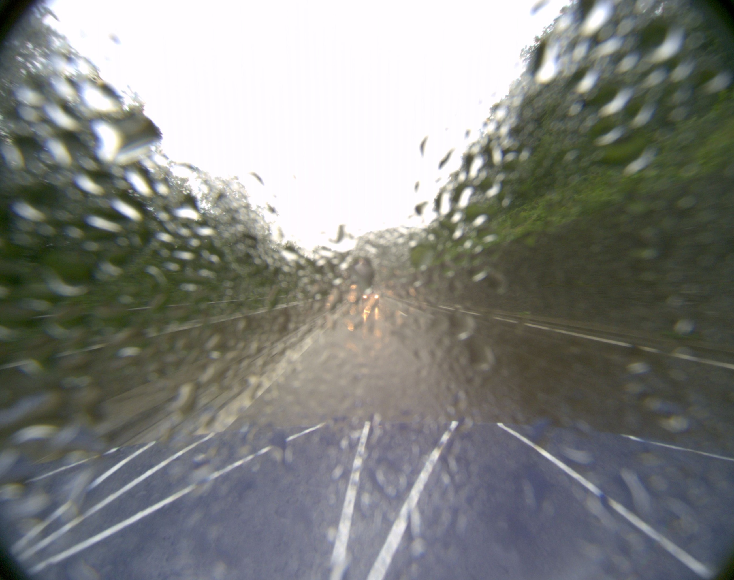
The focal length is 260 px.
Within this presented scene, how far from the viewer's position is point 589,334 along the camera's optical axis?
8.04 meters

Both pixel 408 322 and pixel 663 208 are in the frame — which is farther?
pixel 408 322

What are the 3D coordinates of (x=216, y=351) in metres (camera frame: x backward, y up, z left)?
(-5.66, -1.29, 3.34)

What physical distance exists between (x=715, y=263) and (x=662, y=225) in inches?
83.0

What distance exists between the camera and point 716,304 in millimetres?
5913

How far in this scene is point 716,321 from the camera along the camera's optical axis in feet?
19.1

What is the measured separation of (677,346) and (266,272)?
39.6 metres

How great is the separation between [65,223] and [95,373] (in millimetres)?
15533

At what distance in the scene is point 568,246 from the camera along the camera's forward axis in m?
11.2

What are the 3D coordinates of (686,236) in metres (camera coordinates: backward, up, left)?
(-6.97, 1.53, -8.58)

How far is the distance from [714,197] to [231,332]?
12691 millimetres

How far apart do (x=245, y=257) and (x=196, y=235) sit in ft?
34.7

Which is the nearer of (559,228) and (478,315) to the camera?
(559,228)

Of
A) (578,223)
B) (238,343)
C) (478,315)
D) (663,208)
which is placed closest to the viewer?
(238,343)

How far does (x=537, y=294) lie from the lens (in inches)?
479

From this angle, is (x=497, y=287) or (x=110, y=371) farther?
(x=497, y=287)

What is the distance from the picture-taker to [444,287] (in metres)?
27.3

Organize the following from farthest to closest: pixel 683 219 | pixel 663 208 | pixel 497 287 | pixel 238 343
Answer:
1. pixel 497 287
2. pixel 663 208
3. pixel 683 219
4. pixel 238 343

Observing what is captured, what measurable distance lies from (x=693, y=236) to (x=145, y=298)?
17751mm

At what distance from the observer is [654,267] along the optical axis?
24.5 ft

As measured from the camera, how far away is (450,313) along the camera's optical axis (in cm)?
1636

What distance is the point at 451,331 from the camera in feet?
31.5

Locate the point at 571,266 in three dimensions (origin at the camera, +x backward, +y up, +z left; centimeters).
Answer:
(-1076, 109, -845)
